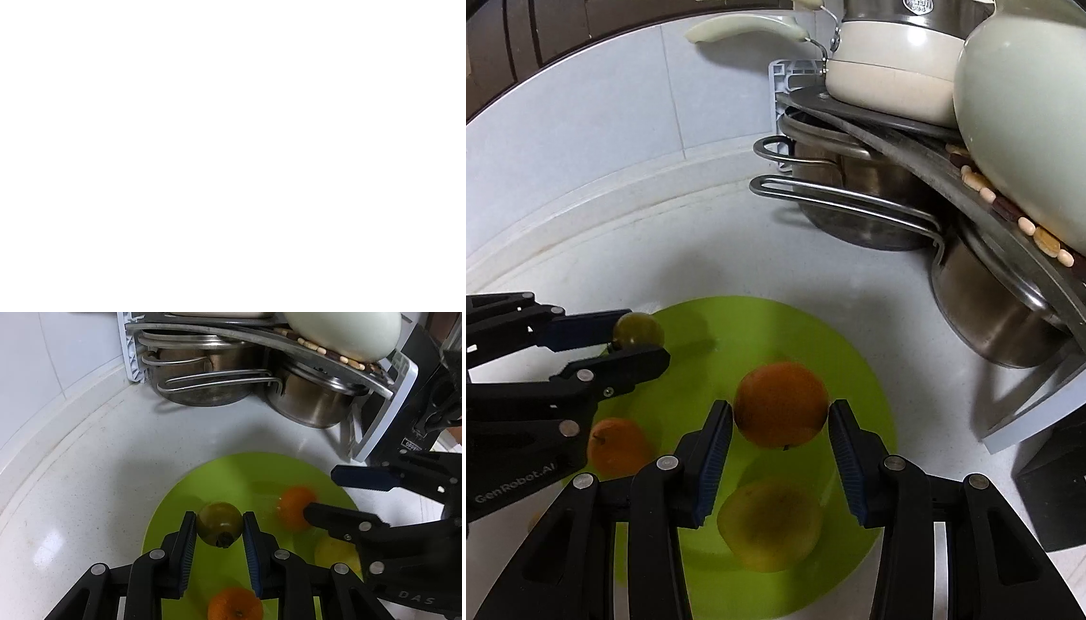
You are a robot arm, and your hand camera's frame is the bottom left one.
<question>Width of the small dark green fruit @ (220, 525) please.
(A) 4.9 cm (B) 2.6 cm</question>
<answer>B</answer>
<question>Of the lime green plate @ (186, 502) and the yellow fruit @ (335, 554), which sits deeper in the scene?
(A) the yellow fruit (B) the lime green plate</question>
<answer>B</answer>
